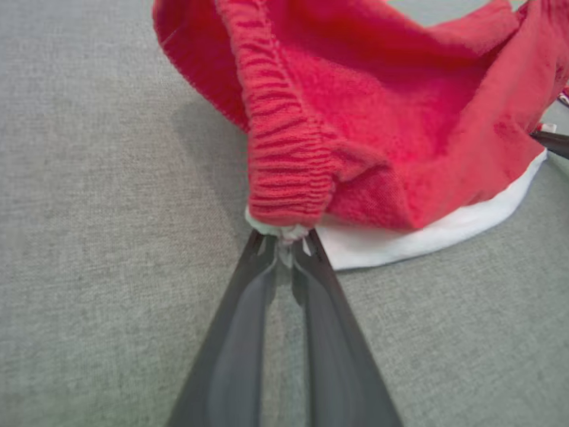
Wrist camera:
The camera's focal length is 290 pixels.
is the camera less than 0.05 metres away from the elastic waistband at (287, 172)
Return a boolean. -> False
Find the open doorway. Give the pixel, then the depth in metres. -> Not found
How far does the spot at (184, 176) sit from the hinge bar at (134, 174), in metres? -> Not found
